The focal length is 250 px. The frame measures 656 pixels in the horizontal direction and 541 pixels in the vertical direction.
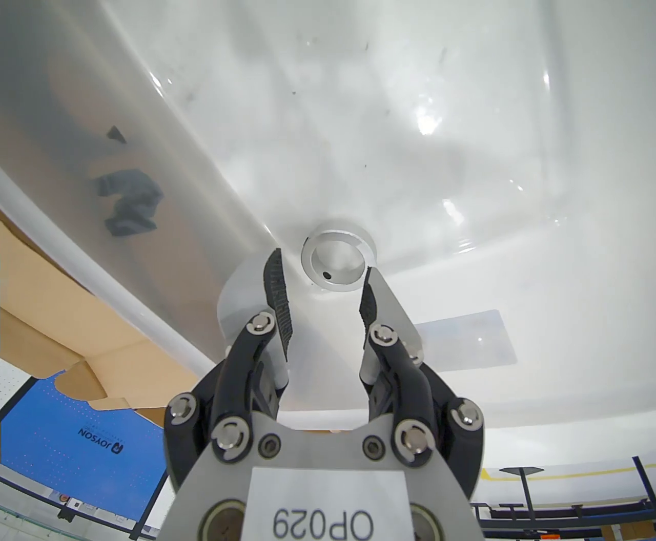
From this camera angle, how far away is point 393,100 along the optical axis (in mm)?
112

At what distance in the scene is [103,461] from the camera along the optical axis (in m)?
1.963

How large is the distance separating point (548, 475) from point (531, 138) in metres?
3.223

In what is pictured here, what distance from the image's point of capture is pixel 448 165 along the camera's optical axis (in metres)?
0.124

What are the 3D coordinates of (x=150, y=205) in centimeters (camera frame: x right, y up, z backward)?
(-7.8, 3.3, -11.1)

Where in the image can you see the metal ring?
(338, 231)

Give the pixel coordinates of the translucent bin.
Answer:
[461,153]

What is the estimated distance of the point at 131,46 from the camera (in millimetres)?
116

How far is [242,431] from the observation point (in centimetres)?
6.0

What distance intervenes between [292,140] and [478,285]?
0.147 m

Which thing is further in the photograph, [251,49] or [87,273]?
[251,49]

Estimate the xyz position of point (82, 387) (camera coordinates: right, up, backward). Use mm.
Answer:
(-324, -151, -314)

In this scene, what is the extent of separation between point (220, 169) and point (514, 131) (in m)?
0.157

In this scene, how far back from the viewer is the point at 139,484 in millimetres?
2107

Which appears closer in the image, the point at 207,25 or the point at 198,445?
the point at 198,445

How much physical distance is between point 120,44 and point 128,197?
89 millimetres

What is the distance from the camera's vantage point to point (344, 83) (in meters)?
0.111

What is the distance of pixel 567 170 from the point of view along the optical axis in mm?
112

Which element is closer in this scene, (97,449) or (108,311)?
(108,311)
